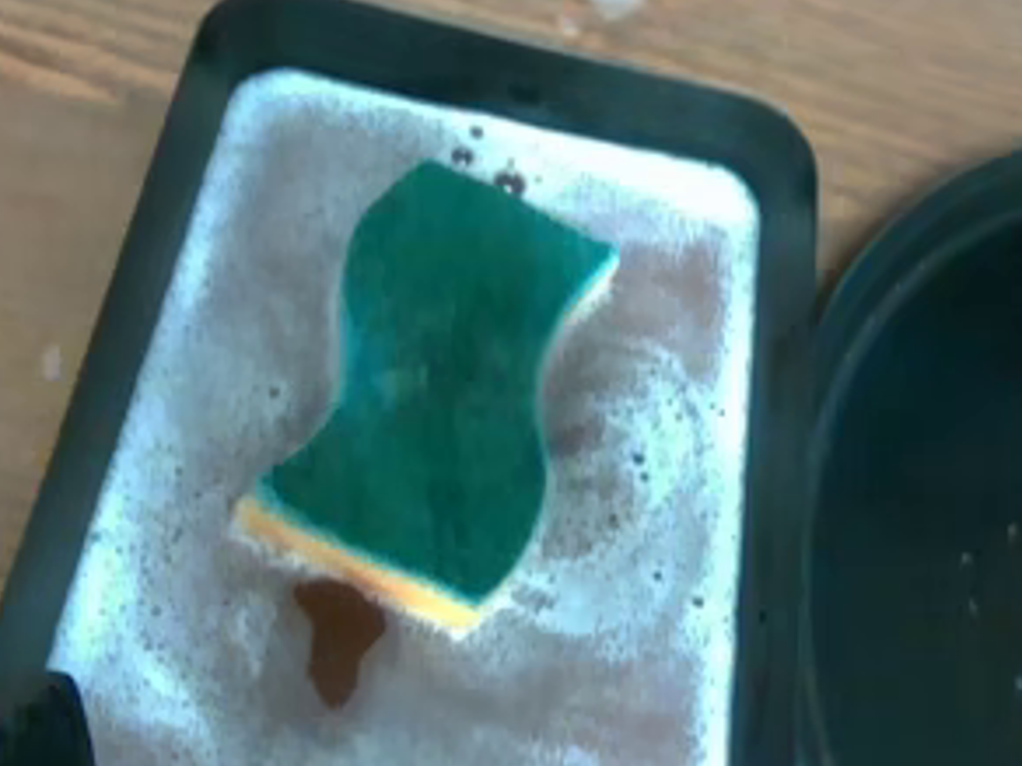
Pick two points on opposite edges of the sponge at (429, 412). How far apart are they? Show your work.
True span ≈ 11.6 cm
Edge pixels: (357, 583), (520, 200)
Span in the image = √((520 - 357)² + (583 - 200)²) = 416 px
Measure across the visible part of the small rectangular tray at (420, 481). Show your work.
True span ≈ 20.1 cm
Edge pixels: (51, 469), (796, 494)
Span in the image = √((796 - 51)² + (494 - 469)²) = 745 px
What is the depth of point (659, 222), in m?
0.36
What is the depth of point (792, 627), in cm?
30.5
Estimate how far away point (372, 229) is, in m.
0.32
